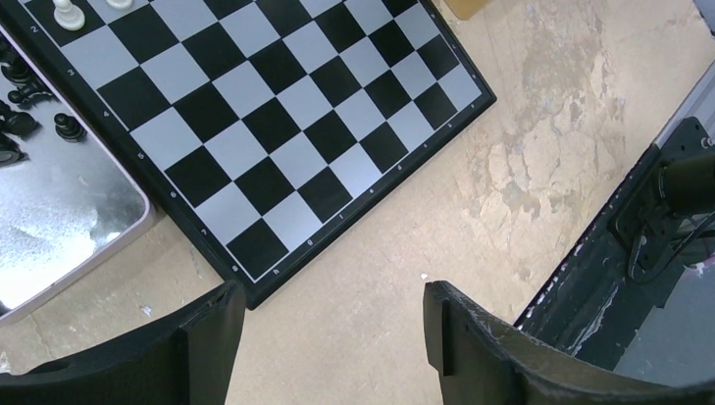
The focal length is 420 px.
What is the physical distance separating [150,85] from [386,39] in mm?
185

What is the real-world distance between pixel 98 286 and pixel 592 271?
43.2 cm

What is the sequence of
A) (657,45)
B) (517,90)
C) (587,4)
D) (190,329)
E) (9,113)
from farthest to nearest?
(657,45) → (587,4) → (517,90) → (9,113) → (190,329)

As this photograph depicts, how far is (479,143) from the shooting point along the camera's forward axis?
0.393 meters

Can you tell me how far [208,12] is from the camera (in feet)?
0.990

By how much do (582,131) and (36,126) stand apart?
47.4 centimetres

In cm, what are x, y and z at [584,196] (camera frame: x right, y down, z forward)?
(23.5, -0.6, 43.3)

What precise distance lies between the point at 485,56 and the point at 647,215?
0.244 metres

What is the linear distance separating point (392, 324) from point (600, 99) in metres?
0.339

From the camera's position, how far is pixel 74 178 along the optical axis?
0.888 feet

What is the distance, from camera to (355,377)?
12.72 inches

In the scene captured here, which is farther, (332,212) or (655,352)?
(655,352)

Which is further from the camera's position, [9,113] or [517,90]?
[517,90]

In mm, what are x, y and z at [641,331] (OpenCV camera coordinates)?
(296, 134, 426)

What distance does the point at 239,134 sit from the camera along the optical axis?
0.299 m

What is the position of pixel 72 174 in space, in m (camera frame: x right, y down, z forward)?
(-0.183, -0.018, 0.271)

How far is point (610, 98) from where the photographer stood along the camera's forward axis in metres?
0.465

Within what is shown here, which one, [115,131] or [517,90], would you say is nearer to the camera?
[115,131]

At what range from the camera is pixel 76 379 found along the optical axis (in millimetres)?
62

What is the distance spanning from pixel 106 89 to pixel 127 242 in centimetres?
9.9

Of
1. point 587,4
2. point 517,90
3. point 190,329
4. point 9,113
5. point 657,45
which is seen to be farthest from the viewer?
point 657,45

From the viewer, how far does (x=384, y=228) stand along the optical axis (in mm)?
348

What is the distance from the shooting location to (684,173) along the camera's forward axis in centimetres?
43.2
